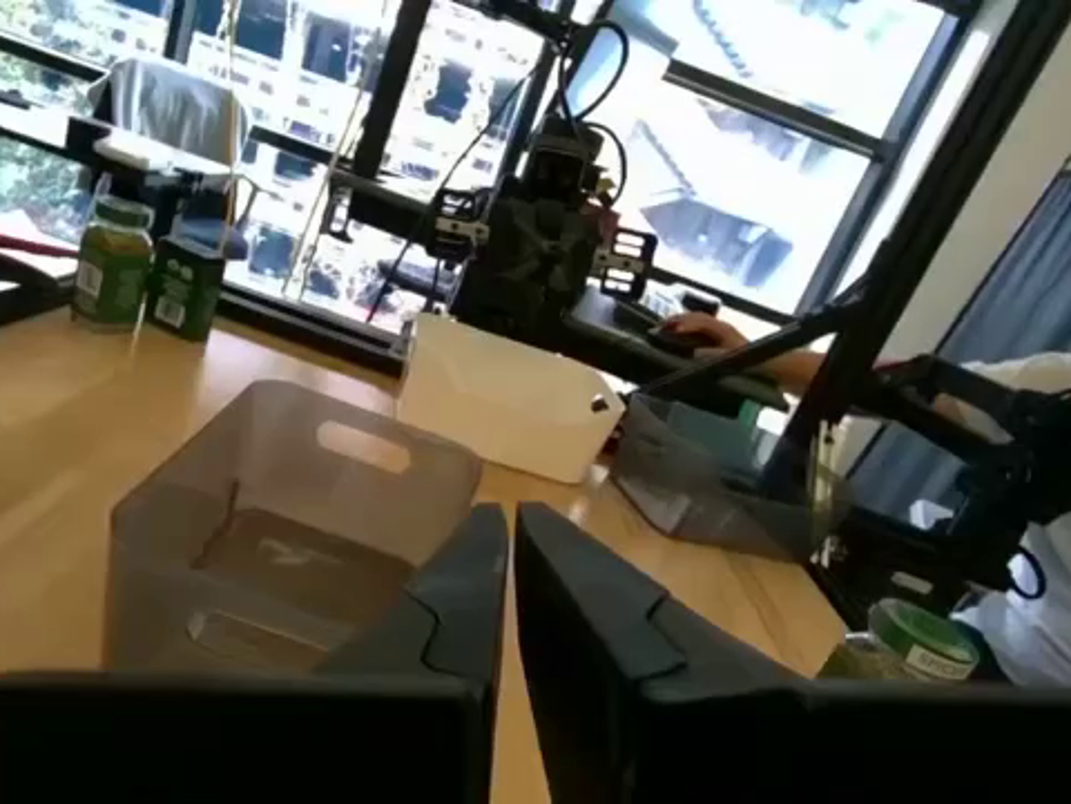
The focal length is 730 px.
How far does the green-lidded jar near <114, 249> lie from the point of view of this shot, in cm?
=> approx. 59.4 cm
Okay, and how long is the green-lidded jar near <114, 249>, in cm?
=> approx. 11.2 cm
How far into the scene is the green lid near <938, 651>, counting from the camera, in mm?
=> approx. 332 mm
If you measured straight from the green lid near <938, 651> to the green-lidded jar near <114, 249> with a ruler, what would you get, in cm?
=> approx. 61.6 cm
